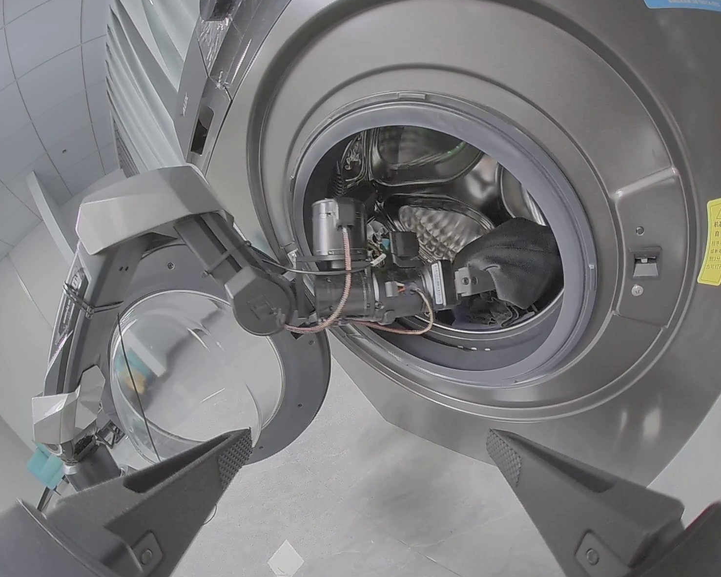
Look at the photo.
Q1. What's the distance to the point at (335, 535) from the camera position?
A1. Maybe 37.5 centimeters.

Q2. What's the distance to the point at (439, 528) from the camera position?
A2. Maybe 32.1 centimeters.

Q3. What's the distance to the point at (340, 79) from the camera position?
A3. Maybe 16.0 centimeters.

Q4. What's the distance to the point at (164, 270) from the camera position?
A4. Maybe 30.1 centimeters.

